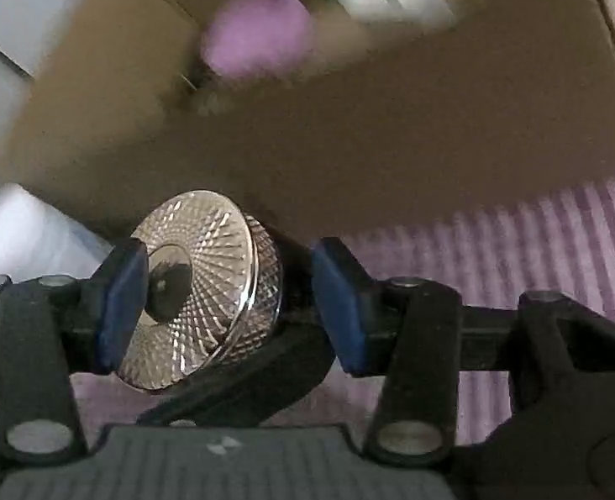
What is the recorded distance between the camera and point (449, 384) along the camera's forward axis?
0.251ft

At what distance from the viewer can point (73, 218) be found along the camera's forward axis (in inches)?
13.07

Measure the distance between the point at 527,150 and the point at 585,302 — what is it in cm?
6.6

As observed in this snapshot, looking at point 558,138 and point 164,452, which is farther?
point 558,138

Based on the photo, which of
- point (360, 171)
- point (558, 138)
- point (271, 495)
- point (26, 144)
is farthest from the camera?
point (26, 144)

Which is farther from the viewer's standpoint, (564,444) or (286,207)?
(286,207)

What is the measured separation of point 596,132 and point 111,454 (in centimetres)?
21.1

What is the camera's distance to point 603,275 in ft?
0.777

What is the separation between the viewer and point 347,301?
10.5 cm

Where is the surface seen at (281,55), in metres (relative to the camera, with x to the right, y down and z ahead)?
(-0.016, -0.126, 0.400)

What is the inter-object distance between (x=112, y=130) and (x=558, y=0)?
1.037 feet

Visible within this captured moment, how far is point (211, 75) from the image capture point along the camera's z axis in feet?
1.489

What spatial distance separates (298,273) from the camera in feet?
0.489

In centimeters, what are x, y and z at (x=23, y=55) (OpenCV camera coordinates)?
(-61.0, -40.3, 121.5)

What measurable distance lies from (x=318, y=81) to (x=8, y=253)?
0.174 meters

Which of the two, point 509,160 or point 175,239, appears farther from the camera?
point 509,160

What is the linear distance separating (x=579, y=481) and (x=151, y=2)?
0.465 meters

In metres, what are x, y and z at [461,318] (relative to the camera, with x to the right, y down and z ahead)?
(0.023, 0.011, 0.093)

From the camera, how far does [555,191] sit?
0.848 feet

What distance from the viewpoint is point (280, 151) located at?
9.82 inches

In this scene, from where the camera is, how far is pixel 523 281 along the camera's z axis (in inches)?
10.18

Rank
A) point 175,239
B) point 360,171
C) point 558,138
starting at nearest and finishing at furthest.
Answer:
point 175,239 < point 558,138 < point 360,171

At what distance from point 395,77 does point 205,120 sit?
3.01 inches
